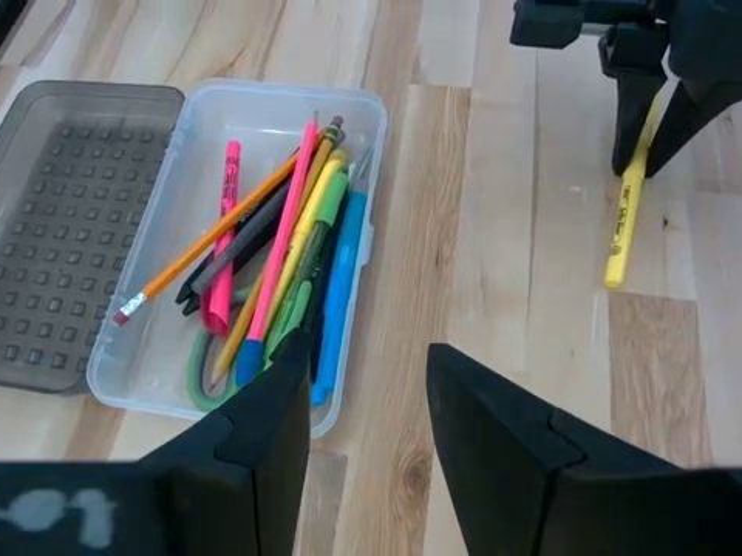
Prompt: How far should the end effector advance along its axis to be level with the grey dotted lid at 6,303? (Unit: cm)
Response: roughly 20.1 centimeters

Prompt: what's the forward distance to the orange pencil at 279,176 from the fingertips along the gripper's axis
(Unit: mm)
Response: roughly 221 millimeters

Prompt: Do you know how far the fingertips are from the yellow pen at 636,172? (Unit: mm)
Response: roughly 275 millimeters

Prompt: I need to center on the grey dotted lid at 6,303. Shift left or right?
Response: left

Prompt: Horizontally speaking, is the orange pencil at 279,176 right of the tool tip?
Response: no

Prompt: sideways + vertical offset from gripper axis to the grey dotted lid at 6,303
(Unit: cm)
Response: left by 21.9 centimeters, down by 6.7 centimeters

